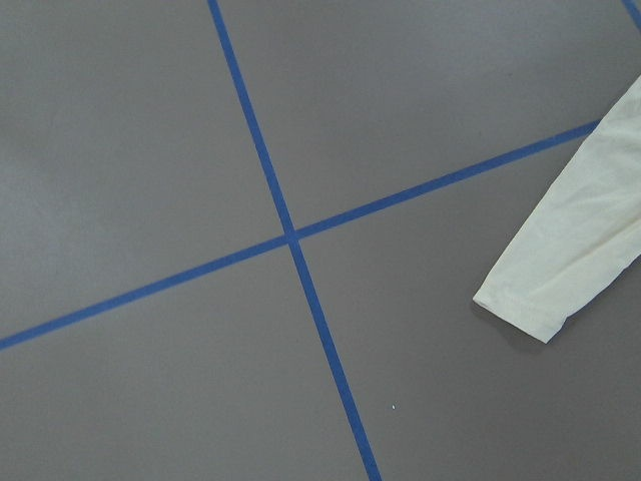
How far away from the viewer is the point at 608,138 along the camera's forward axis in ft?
1.450

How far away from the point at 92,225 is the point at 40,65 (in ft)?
0.667

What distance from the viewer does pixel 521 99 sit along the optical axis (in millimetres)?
460

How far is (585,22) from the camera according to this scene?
473 mm

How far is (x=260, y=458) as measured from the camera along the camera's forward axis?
40.6cm

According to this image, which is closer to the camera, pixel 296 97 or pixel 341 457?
pixel 341 457

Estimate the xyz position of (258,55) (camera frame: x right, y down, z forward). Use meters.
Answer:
(-0.066, -0.200, 0.495)

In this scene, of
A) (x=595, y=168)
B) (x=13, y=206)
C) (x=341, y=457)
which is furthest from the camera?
(x=13, y=206)

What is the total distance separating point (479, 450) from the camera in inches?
15.49

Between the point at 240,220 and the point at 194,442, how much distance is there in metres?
0.206

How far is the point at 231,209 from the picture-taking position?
0.459 m

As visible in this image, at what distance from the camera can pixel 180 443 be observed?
41.4cm

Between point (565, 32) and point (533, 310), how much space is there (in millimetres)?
288

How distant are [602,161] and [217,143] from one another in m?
0.373

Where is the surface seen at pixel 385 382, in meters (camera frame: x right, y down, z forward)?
(0.057, 0.123, 0.412)

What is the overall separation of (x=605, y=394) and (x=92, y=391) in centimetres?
45.5

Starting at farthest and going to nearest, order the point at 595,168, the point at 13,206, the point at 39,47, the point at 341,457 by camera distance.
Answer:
1. the point at 39,47
2. the point at 13,206
3. the point at 595,168
4. the point at 341,457

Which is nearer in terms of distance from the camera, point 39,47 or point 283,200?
point 283,200

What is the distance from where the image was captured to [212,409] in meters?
0.418

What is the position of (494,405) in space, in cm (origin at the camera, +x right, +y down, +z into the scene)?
(14.9, 13.9, 40.1)

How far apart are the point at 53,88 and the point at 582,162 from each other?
0.551m

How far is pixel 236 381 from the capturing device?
0.422 meters

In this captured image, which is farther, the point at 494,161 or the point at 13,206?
the point at 13,206
